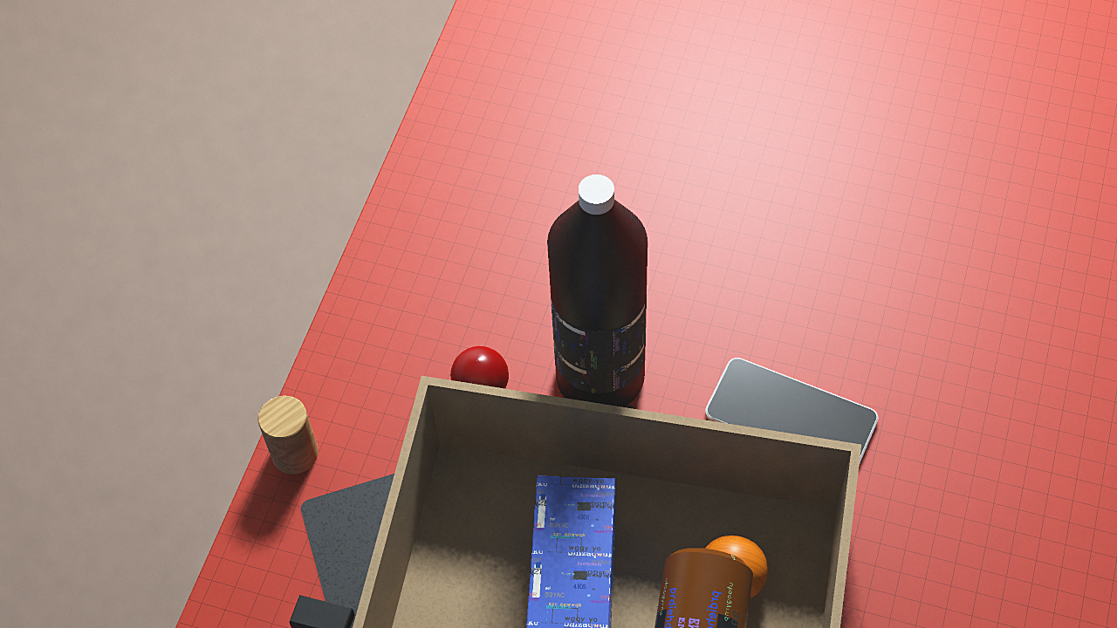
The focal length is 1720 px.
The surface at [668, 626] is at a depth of 1.44 m.
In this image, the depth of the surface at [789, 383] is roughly 1.68 m.
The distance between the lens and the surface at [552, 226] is 1.51 m.
